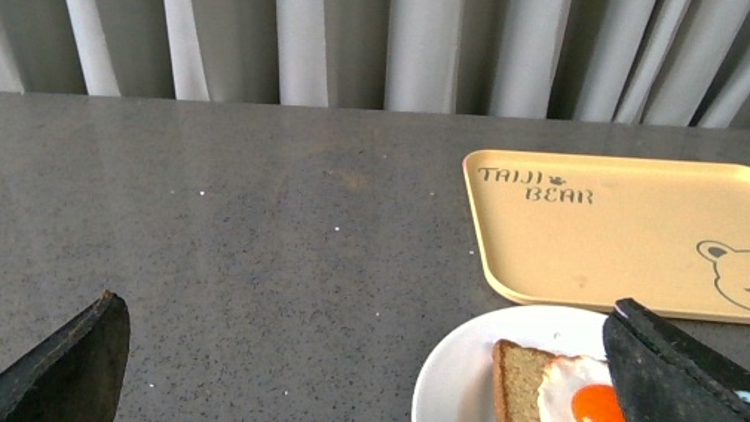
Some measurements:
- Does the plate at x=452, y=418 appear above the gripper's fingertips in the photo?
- no
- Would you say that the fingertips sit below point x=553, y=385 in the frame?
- no
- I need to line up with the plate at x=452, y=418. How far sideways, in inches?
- right: 2.8 inches
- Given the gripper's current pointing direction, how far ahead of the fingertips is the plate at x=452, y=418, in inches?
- 5.7 inches
